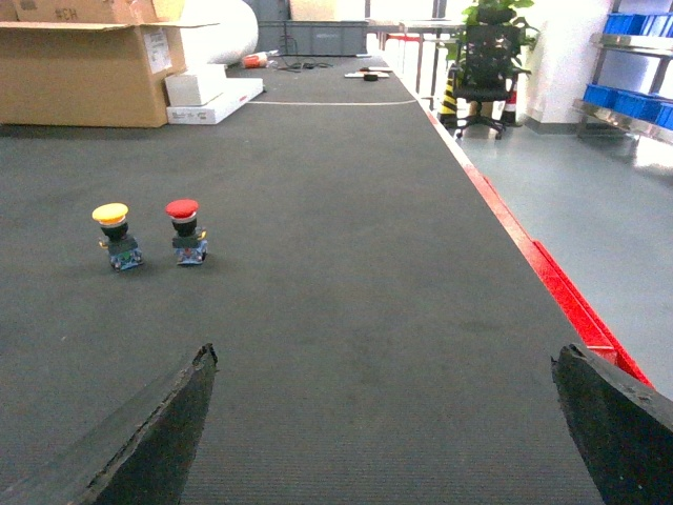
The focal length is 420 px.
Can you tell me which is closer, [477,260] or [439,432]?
[439,432]

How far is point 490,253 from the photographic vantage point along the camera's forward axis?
1.931ft

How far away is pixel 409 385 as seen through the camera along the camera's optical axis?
37.8 centimetres

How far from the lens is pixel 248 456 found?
320 mm

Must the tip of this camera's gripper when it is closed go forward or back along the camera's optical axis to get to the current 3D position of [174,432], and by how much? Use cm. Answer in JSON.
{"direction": "back", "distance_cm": 2.1}

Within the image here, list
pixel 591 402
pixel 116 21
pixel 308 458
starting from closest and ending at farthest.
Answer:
pixel 591 402
pixel 308 458
pixel 116 21

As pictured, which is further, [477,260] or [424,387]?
[477,260]

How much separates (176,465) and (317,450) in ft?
0.865

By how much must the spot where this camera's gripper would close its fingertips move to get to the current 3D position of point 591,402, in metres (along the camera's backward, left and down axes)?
(0.014, -0.042, 0.006)

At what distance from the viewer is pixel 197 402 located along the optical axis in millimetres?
90

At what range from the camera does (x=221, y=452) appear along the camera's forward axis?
0.323 meters

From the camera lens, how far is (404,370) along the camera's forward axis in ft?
1.289

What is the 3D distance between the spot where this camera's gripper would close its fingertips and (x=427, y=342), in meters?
0.338

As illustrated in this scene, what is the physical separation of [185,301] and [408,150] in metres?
0.682

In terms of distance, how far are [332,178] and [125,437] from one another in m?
0.792

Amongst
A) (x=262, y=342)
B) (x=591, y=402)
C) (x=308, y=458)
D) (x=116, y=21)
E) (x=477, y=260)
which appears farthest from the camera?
(x=116, y=21)

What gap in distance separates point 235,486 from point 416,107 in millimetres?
1328

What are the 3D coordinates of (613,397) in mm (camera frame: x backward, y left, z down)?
(-82, -52, 26)

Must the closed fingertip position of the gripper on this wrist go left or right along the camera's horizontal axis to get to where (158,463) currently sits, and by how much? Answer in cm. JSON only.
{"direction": "left", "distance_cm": 4.2}

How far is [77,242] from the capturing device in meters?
0.595

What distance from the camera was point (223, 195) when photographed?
75.5cm

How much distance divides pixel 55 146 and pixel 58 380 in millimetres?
848

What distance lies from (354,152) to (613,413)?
0.944m

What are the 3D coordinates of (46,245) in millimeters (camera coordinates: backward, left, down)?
(-589, 418, -23)

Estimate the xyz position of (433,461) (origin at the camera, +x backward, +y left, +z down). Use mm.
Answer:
(-318, -67, 151)

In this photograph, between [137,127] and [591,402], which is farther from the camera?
[137,127]

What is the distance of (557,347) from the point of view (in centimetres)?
42.2
